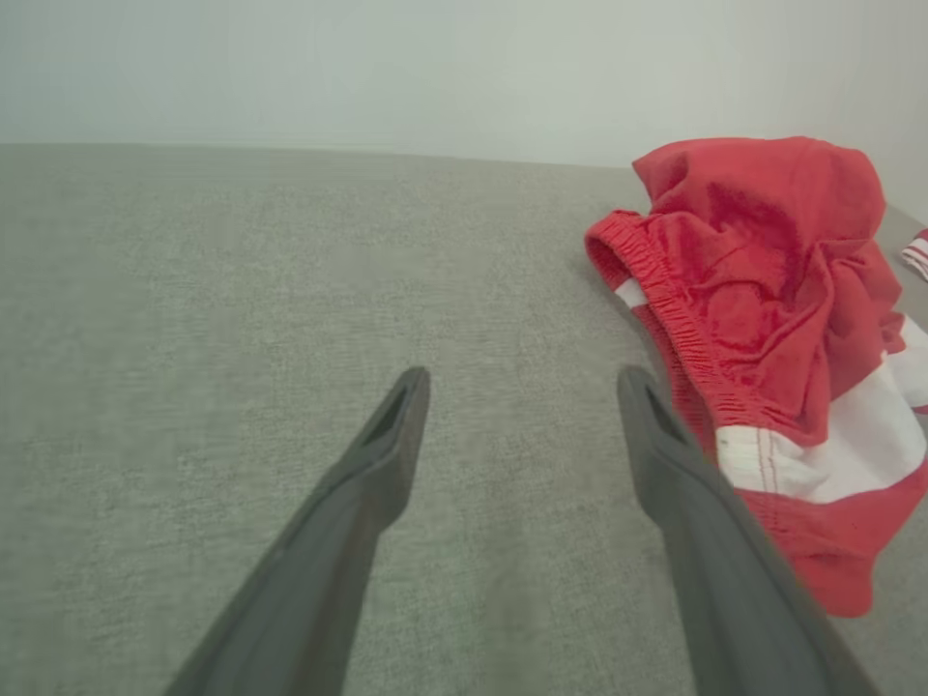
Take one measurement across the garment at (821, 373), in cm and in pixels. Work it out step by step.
Physical span ~ 19.8 cm
Edge pixels: (691, 140), (905, 522)
Span in the image = sqrt((905 - 691)**2 + (522 - 140)**2) = 438 px
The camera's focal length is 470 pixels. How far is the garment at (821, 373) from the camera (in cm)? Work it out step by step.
Distance = focal length * physical span / span in the image = 470 * 19.8 / 438 = 21.2 cm
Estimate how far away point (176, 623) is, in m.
0.125
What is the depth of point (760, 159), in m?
0.224
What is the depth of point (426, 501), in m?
0.162
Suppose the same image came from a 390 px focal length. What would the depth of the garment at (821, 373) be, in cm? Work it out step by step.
Distance = focal length * physical span / span in the image = 390 * 19.8 / 438 = 17.6 cm
